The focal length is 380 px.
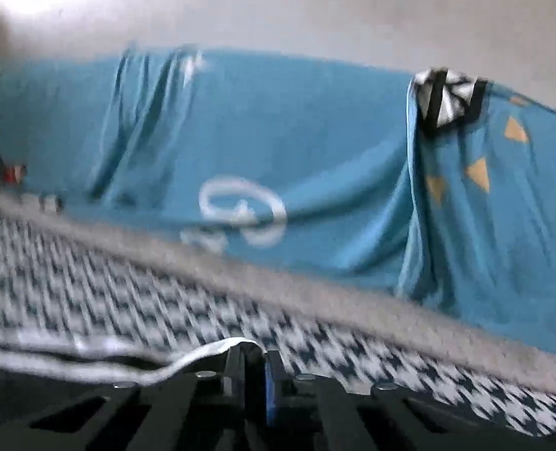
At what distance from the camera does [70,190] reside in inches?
13.67

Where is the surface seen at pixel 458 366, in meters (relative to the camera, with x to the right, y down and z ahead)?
(0.117, 0.086, 0.209)

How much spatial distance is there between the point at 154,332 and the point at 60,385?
0.070m

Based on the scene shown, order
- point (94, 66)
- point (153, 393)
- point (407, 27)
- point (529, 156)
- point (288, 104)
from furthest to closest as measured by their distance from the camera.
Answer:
point (94, 66) > point (407, 27) > point (288, 104) > point (529, 156) > point (153, 393)

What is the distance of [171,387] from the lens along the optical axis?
3.25 inches

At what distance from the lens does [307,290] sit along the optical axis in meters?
0.252

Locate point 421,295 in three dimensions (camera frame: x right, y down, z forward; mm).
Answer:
(96, 44, 236)

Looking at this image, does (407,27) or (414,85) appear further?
(407,27)

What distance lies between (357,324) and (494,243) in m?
0.107

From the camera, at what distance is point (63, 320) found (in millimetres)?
209

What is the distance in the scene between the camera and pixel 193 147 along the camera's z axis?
0.981 ft

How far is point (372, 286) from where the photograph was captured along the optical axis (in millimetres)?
251

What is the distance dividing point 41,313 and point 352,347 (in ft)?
0.675

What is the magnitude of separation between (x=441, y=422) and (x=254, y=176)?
23.5 centimetres

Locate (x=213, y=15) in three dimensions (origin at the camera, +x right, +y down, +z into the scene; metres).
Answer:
(-0.065, -0.231, 0.362)

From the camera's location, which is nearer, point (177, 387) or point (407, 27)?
point (177, 387)

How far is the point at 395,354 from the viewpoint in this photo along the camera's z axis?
217 millimetres

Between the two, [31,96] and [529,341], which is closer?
[529,341]

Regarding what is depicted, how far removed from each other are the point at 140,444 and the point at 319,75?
0.874 ft

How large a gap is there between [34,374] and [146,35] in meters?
0.394

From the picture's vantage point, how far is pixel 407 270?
23.8 cm

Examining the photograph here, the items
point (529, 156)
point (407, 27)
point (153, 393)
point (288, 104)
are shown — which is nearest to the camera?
point (153, 393)

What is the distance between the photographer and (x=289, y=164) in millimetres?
273
